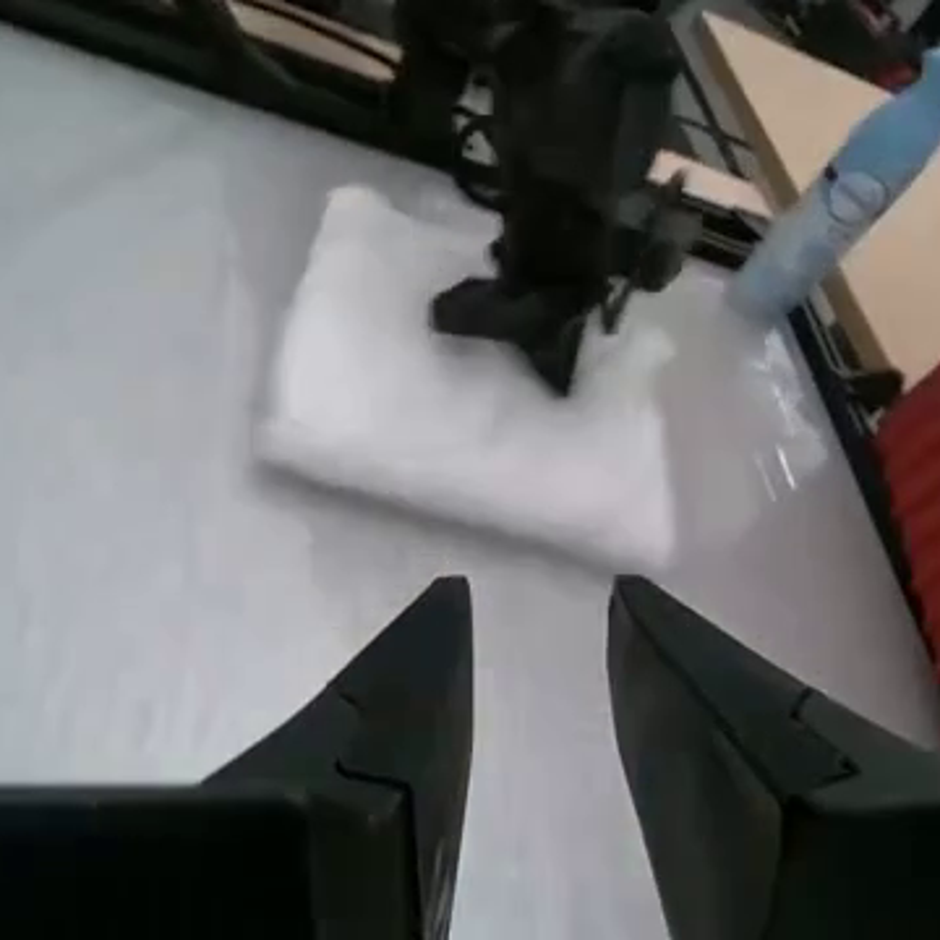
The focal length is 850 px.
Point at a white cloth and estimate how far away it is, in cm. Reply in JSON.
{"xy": [413, 416], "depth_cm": 51.2}
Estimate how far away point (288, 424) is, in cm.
47.2
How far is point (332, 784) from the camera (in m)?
0.057
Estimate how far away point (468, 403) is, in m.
0.536
